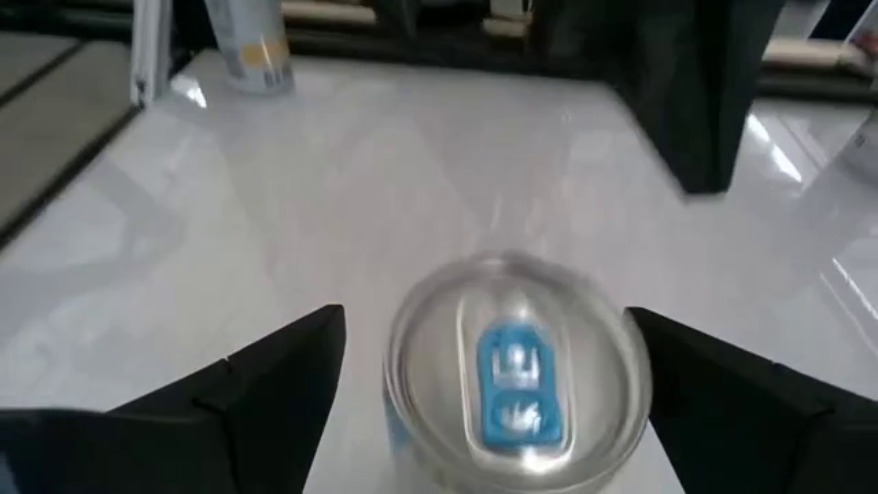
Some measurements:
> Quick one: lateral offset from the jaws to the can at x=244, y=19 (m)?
That's 0.175 m left.
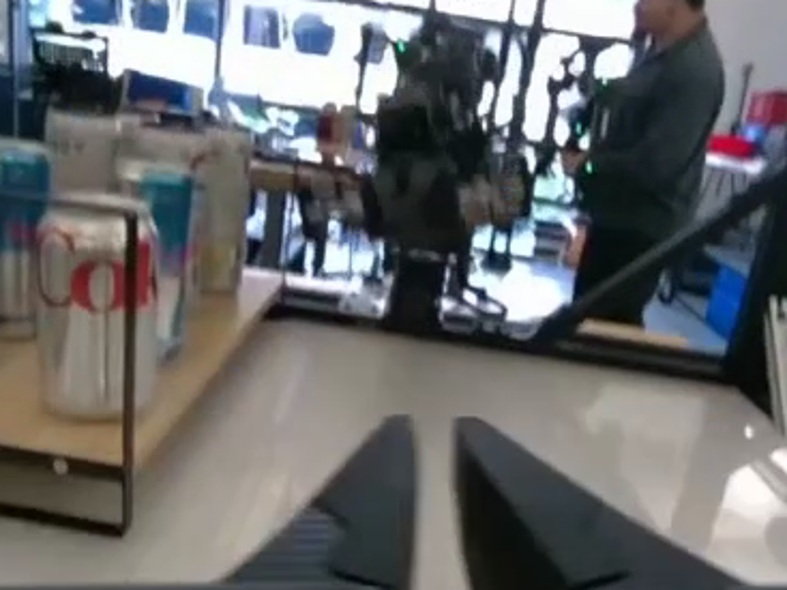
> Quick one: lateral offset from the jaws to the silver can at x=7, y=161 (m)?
That's 0.249 m left.
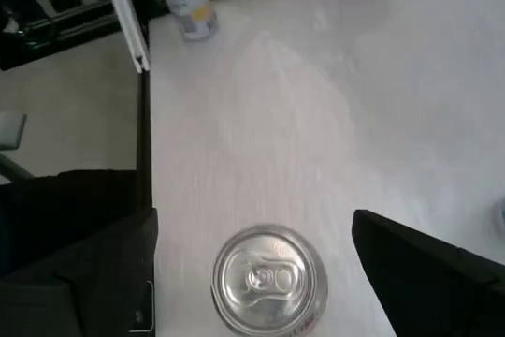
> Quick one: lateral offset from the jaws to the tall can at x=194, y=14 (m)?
That's 0.058 m left.
